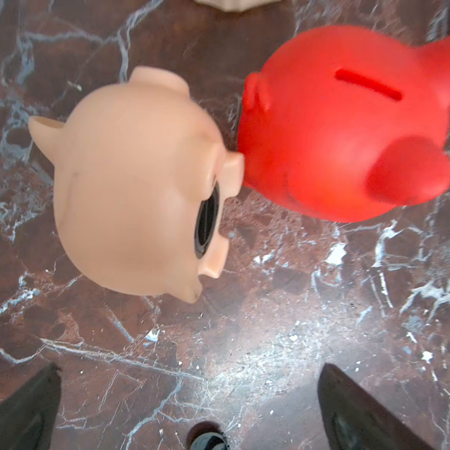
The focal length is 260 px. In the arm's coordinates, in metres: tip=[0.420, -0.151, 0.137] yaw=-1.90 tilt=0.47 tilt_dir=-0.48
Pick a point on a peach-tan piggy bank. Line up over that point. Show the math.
Peach-tan piggy bank: pixel (148, 172)
Spot straight below the gripper: (176, 294)
Gap right in the image ≈ -0.014 m
Gap up in the image ≈ 0.075 m
Image right, in the arm's axes = (cos(yaw), sin(yaw)) = (cos(-1.90), sin(-1.90)) = (-0.323, -0.946)
Image up, in the arm's axes = (-sin(yaw), cos(yaw)) = (0.946, -0.323)
Move = gap right × image right + gap up × image up = -0.014 × (-0.323, -0.946) + 0.075 × (0.946, -0.323) = (0.075, -0.011) m
Target = tip + move = (0.420, -0.151) + (0.075, -0.011) = (0.495, -0.162) m
Distance to move = √(0.075² + (-0.011)²) = 0.076 m
Already lined up (within 0.02 m)? 0.076 ≥ 0.02, so no
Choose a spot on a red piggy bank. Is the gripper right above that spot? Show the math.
Red piggy bank: pixel (350, 98)
Spot straight below the gripper: (176, 294)
Gap right in the image ≈ 0.080 m
Gap up in the image ≈ 0.109 m
Image right, in the arm's axes = (cos(yaw), sin(yaw)) = (cos(-1.90), sin(-1.90)) = (-0.323, -0.946)
Image up, in the arm's axes = (-sin(yaw), cos(yaw)) = (0.946, -0.323)
Move = gap right × image right + gap up × image up = 0.080 × (-0.323, -0.946) + 0.109 × (0.946, -0.323) = (0.077, -0.111) m
Target = tip + move = (0.420, -0.151) + (0.077, -0.111) = (0.497, -0.262) m
Distance to move = √(0.077² + (-0.111)²) = 0.135 m
Lined up (within 0.02 m)? 0.135 ≥ 0.02, so no
